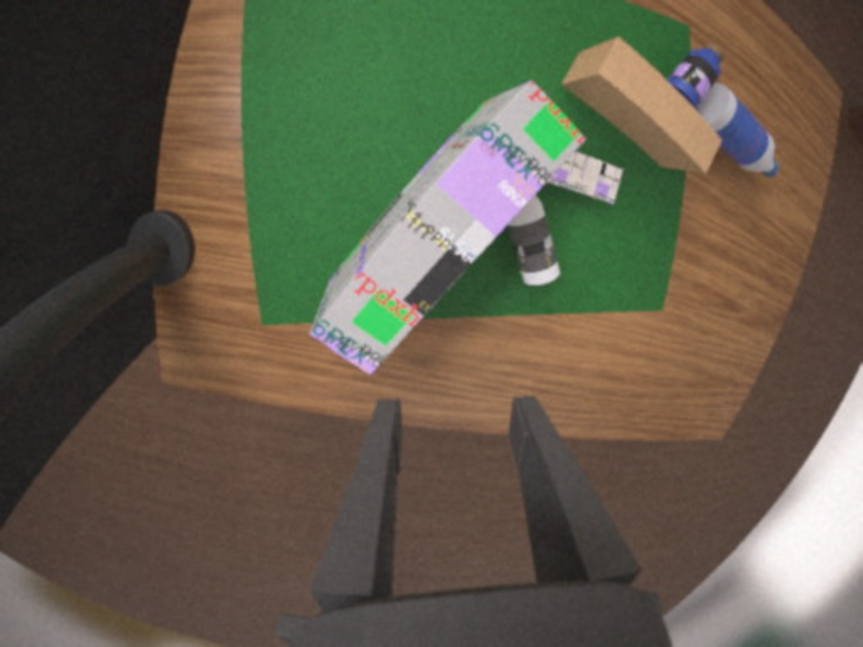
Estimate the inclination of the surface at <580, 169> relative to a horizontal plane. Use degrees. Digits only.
0
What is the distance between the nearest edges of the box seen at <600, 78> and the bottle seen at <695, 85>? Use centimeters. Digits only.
2.4
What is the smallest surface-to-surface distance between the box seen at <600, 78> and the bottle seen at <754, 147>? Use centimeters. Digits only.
2.4
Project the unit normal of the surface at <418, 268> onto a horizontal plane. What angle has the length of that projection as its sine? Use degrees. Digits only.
0
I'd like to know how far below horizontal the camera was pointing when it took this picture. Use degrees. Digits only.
65
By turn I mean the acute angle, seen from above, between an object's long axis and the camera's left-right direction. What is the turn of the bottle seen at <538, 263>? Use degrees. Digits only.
69
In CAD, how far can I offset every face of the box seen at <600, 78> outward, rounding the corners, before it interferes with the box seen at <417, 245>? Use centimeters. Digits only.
8.1
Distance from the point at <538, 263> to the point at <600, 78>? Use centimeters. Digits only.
20.5
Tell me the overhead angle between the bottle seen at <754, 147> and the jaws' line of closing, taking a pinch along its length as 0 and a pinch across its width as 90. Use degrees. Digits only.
22
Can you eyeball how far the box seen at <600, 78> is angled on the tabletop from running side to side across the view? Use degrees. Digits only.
28
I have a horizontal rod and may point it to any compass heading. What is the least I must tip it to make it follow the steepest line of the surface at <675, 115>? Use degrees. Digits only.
0
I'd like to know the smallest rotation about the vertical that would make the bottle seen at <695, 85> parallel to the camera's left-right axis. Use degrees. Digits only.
51
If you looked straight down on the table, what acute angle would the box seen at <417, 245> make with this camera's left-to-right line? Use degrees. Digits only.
49
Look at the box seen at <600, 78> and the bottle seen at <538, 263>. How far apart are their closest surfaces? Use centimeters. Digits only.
11.6
